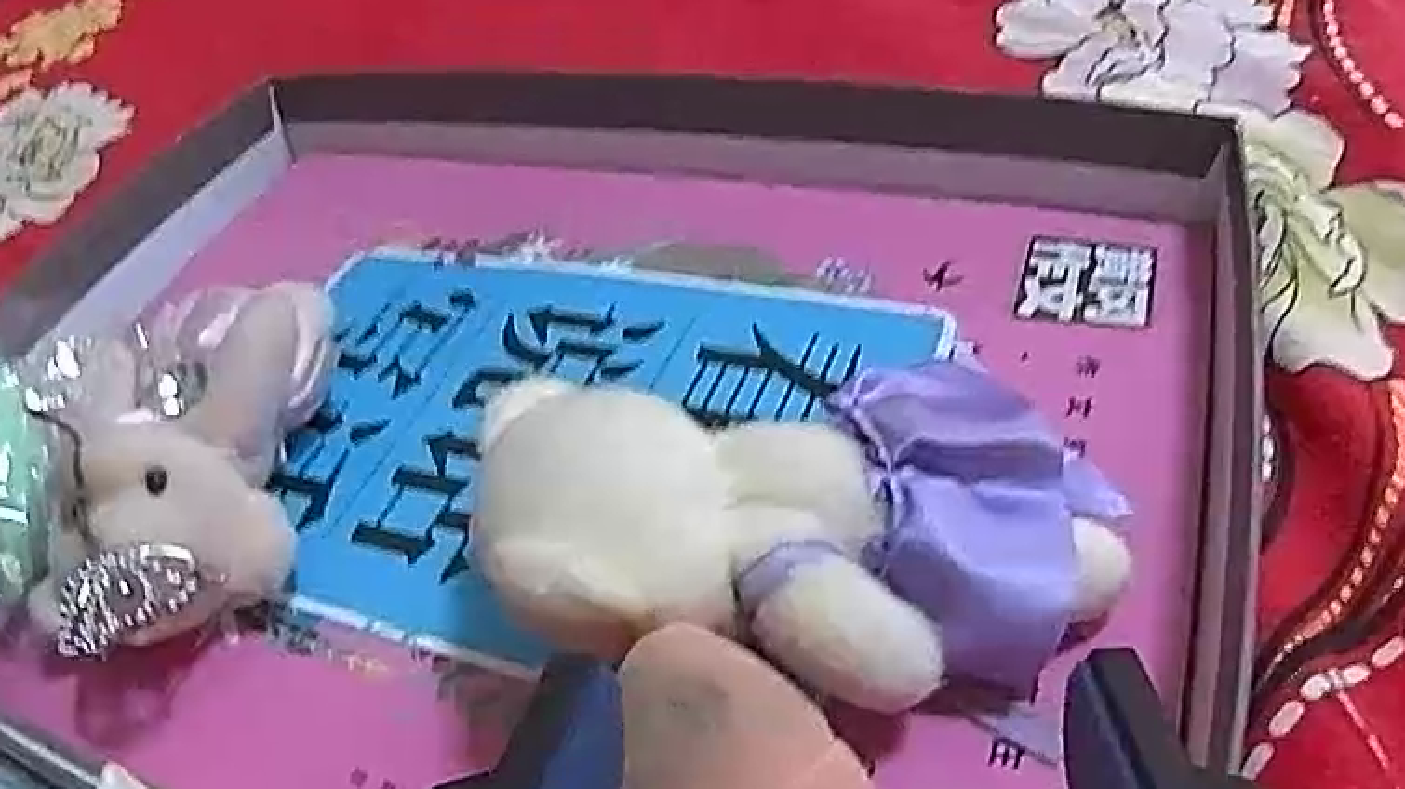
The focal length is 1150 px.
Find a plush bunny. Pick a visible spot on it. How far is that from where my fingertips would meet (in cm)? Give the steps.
Where the fingertips would meet: at (862, 700), depth ≈ 12.9 cm
Plush bunny: at (910, 540), depth ≈ 17.3 cm
Forward = object depth - fingertip depth = 17.3 - 12.9 = 4.4 cm
Right of the fingertips ≈ 0.8 cm
Down from the fingertips ≈ -1.3 cm
Straight-line distance = √(forward² + right² + down²) = √(4.4² + 0.8² + (-1.3)²) = 4.7 cm
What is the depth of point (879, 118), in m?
0.295
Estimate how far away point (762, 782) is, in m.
0.131
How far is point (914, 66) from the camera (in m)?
0.348
